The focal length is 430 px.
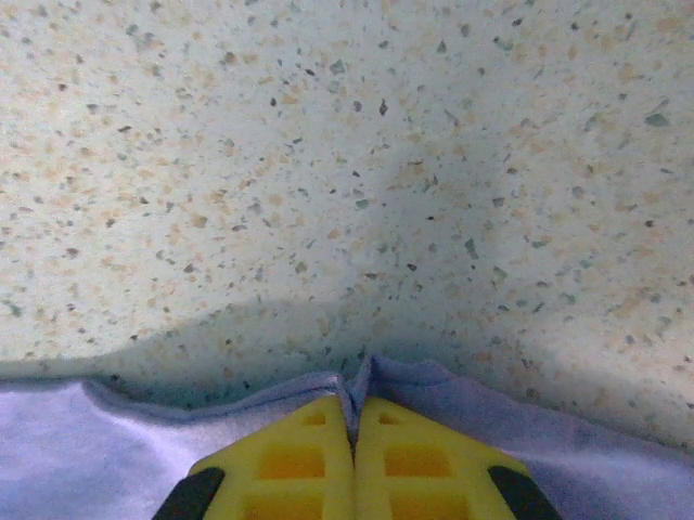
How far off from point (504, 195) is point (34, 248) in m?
0.127

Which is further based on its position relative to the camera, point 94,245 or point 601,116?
point 94,245

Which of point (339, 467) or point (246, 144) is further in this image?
point (246, 144)

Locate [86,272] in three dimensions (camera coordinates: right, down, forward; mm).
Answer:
(-73, 2, 118)

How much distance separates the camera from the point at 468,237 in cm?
9.7

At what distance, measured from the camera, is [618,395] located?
0.096 metres

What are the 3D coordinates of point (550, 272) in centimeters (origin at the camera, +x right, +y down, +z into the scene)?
(4.5, 0.2, 9.4)

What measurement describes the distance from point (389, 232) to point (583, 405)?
60mm

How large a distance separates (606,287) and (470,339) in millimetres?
32

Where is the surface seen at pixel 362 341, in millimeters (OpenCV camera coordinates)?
(3, 19, 105)

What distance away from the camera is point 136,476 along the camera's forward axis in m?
0.119

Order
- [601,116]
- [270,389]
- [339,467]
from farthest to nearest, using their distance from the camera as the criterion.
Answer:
[270,389] → [601,116] → [339,467]

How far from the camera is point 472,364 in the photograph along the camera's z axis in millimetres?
101

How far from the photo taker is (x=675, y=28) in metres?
0.083

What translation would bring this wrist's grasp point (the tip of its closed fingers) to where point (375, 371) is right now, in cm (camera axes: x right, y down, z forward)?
(0.5, -0.9, 0.9)

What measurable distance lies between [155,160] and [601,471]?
13.1 centimetres

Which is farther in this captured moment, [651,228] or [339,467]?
[651,228]

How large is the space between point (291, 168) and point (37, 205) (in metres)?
0.075

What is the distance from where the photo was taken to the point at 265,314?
0.109 meters

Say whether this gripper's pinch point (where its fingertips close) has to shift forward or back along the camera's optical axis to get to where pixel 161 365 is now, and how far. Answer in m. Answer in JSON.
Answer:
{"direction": "forward", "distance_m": 0.025}

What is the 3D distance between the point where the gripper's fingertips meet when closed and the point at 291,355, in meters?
0.026

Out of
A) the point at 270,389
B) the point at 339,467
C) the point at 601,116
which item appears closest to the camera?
the point at 339,467

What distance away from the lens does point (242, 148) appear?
0.103 meters

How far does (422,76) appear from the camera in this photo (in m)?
0.093

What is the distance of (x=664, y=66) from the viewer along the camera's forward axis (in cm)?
8.4

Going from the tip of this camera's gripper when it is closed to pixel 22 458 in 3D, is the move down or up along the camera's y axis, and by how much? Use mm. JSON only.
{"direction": "down", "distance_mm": 24}
